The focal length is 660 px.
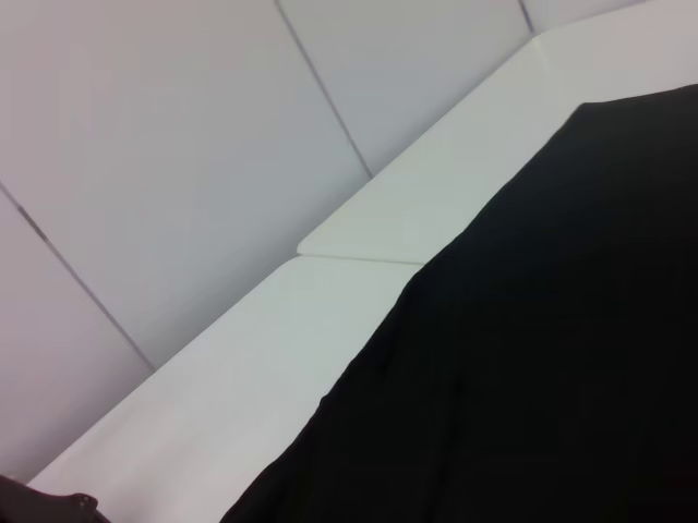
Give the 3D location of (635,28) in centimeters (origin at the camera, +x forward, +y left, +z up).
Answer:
(89.2, -37.3, 31.4)

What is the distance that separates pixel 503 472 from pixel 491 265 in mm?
226

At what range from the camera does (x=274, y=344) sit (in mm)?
660

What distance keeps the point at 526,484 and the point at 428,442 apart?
78 mm

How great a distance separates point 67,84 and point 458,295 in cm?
49.1

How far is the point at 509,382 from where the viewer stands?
43.1cm

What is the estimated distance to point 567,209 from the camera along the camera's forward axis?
58.0cm

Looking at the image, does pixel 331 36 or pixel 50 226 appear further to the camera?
pixel 331 36

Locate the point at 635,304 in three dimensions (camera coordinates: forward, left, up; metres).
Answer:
(0.435, -0.182, -0.027)

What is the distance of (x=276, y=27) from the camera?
33.19 inches

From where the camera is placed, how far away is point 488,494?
366 millimetres

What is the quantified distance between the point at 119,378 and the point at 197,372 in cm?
17.3

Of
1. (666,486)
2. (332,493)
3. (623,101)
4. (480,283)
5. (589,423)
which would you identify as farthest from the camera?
(623,101)

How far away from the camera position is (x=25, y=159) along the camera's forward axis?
0.720 metres

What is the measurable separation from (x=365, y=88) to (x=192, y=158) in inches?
10.67

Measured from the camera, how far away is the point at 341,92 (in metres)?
0.912

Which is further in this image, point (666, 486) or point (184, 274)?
point (184, 274)

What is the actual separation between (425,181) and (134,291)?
0.381m

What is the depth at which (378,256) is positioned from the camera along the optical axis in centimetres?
70.4

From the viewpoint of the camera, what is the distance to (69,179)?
0.746m

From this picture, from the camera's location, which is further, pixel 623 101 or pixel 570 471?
pixel 623 101

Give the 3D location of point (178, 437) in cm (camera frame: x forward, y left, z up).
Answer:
(60.6, 16.2, -15.9)

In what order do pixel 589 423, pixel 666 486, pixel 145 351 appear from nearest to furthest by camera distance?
pixel 666 486, pixel 589 423, pixel 145 351
